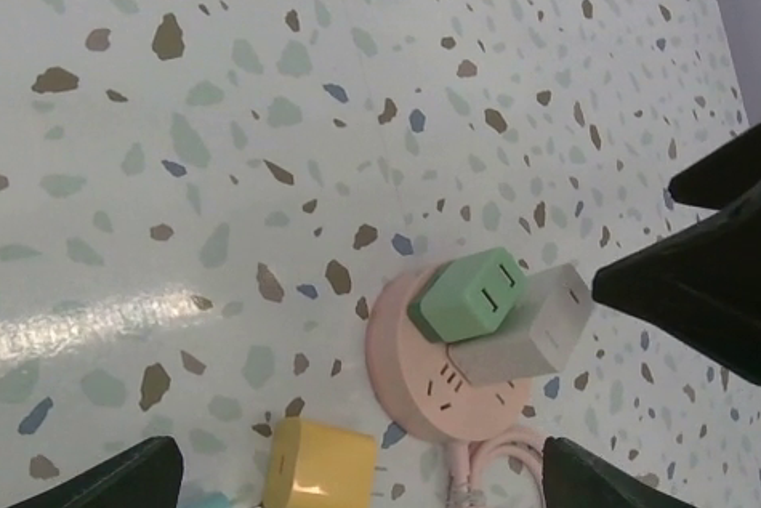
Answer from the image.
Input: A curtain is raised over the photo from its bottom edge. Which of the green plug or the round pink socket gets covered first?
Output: The round pink socket.
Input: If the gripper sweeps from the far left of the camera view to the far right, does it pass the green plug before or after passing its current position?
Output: After.
